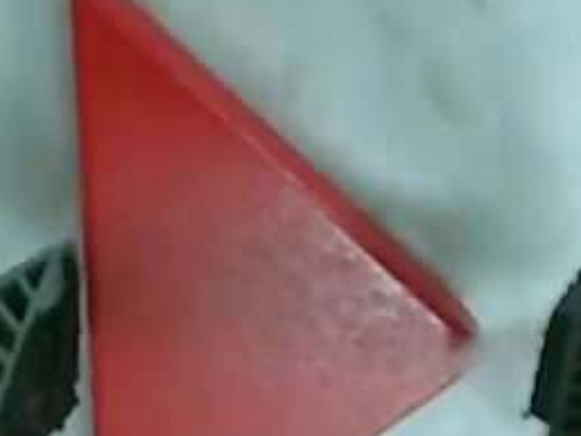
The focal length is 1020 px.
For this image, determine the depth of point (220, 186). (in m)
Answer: 0.115 m
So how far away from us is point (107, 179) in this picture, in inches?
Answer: 4.5 in
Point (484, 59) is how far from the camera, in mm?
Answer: 118 mm
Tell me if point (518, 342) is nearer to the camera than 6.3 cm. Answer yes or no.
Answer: No
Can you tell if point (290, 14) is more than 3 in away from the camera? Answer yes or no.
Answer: Yes
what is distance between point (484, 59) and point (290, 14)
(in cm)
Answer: 2.3 cm
